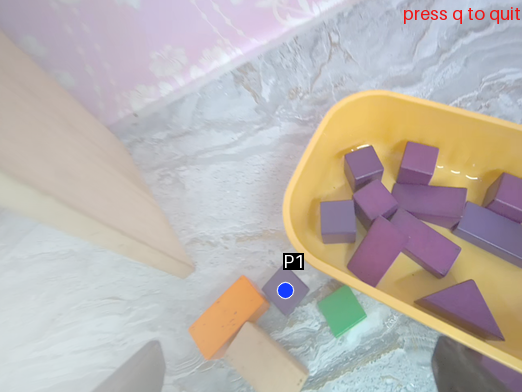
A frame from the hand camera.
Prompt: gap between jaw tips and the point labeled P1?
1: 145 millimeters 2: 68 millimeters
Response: 1

